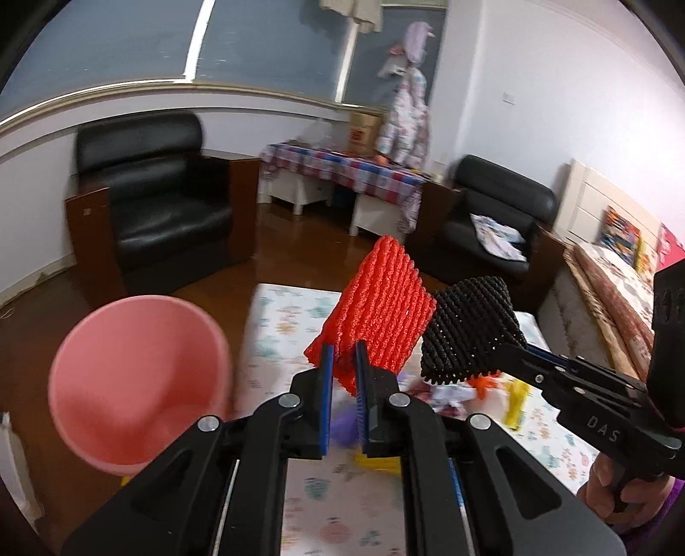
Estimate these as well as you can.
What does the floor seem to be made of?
Brown wood or wood-look boards
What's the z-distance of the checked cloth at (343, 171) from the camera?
approx. 64.5 in
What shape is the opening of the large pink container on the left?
The opening is round.
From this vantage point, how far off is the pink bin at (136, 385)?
approx. 11.0 in
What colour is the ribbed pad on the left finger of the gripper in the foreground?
The ribbed pad is red.
